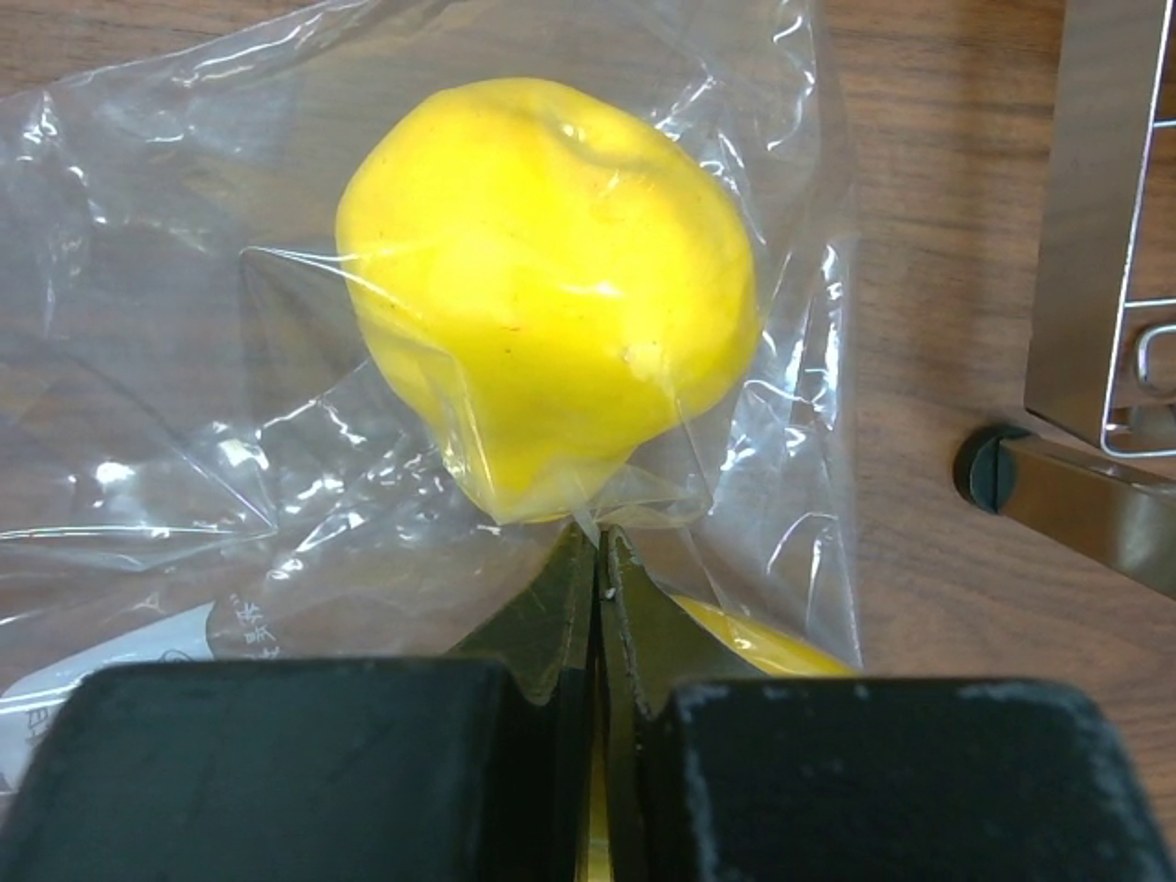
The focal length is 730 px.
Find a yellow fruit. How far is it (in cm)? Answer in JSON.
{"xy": [554, 296], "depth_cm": 12.5}
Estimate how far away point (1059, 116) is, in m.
0.15
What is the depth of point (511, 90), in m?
0.13
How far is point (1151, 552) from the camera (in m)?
0.14
